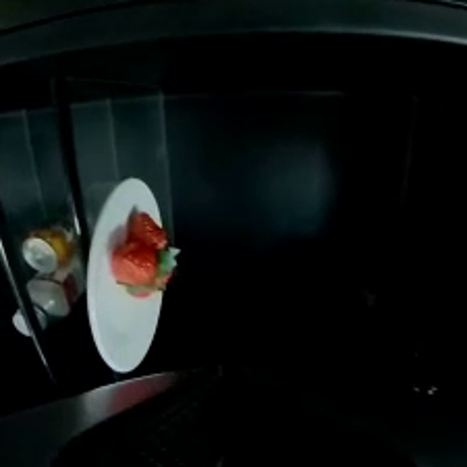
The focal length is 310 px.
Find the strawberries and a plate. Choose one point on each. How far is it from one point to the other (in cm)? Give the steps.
Strawberries: pixel (142, 256), depth ≈ 22.7 cm
Plate: pixel (117, 322), depth ≈ 22.1 cm
Gap across the image ≈ 5.4 cm
Depth gap = 22.7 - 22.1 = 0.6 cm
Distance = √(gap across the image² + depth gap²) = √(5.4² + 0.6²) = 5.4 cm
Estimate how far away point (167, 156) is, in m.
0.396
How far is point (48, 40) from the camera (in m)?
0.108
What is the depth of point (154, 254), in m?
0.236
